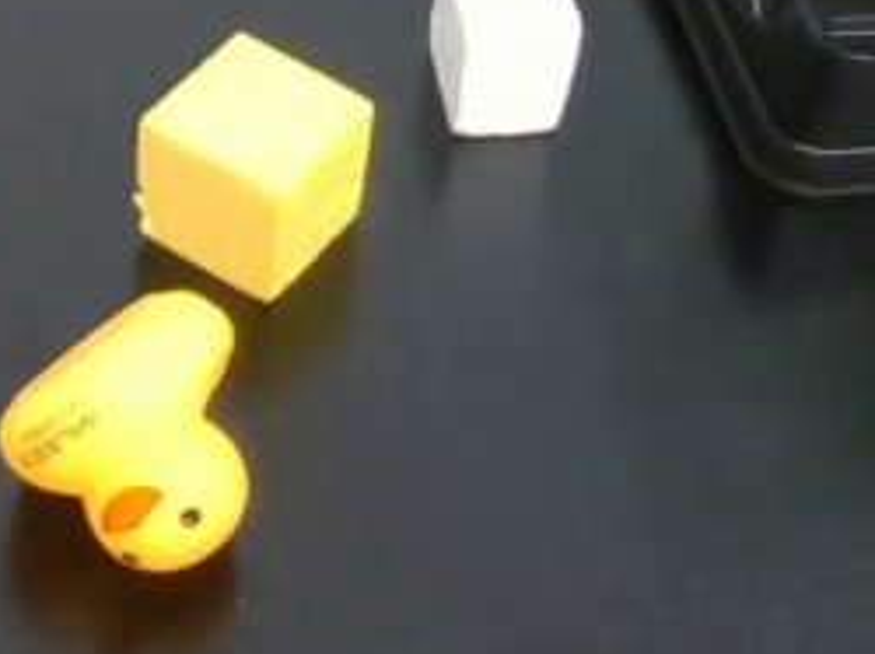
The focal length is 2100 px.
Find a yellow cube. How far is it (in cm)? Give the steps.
Pixel: (257, 141)
Edges: (151, 109), (350, 220)
Size in pixels = sqrt((350 - 151)^2 + (220 - 109)^2) = 228 px
Real size ≈ 5.3 cm
Depth = focal length * real size / size in pixels = 2100 * 5.3 / 228 = 48.8 cm
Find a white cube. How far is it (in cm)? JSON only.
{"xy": [505, 19], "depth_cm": 50.2}
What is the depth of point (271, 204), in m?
0.45
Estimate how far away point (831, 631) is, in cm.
43.0
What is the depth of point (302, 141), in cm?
45.5
